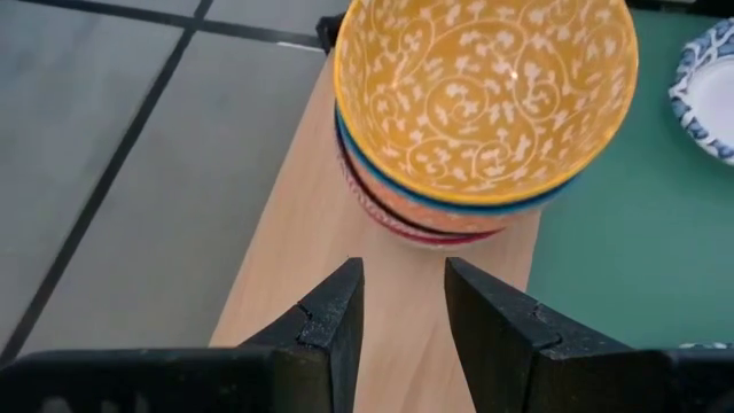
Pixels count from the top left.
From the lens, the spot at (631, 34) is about 6 in away.
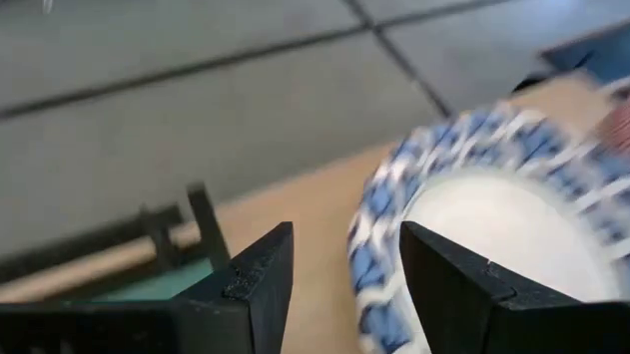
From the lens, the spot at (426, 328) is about 3 in away.
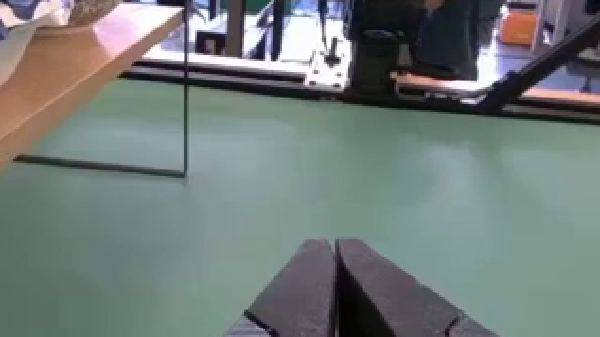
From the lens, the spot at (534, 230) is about 22 in away.
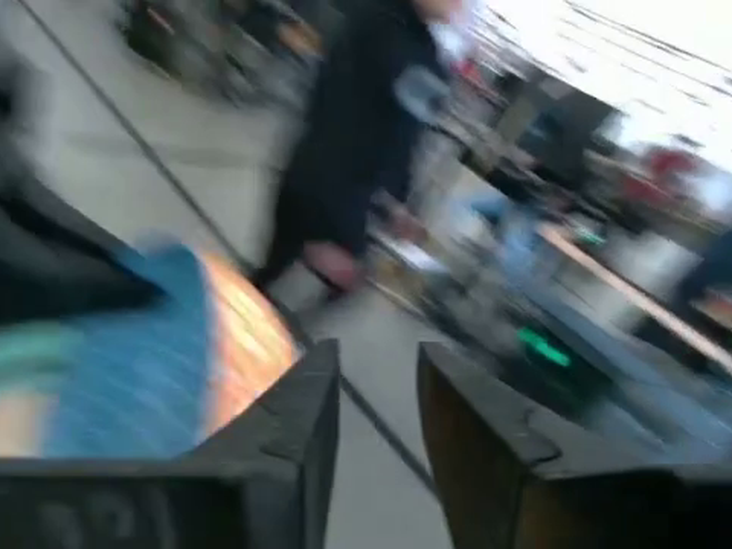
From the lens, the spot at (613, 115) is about 115 in away.
